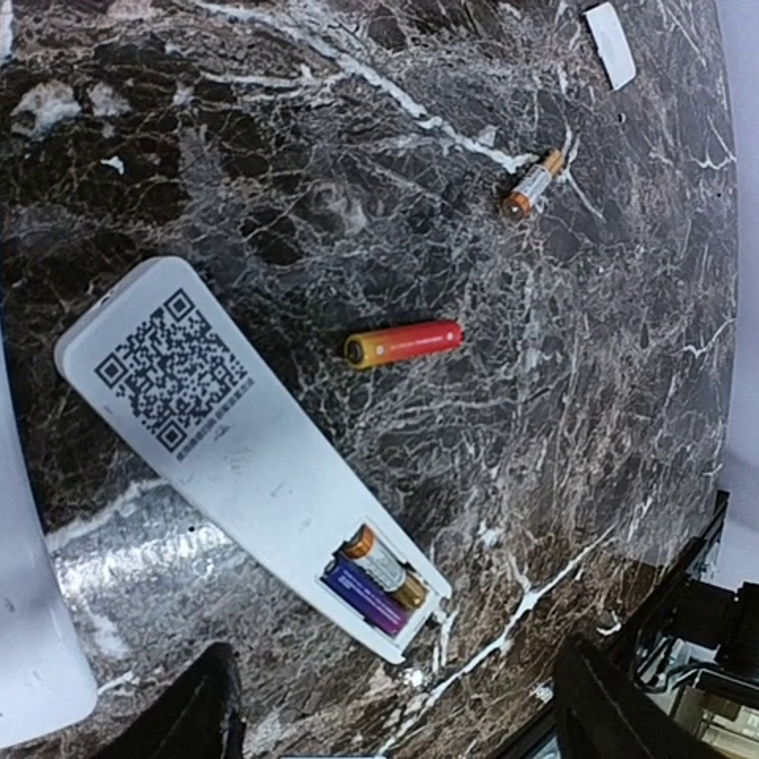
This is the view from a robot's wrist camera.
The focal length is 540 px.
**Suppose the white remote located at column 212, row 413 gets flicked horizontally so it crosses the whole picture before leaving. Does it go left or right?**
right

**If the robot visits the white remote located at column 212, row 413 first and then the red battery located at column 402, row 342, which way does it travel between them, left or right?**
right

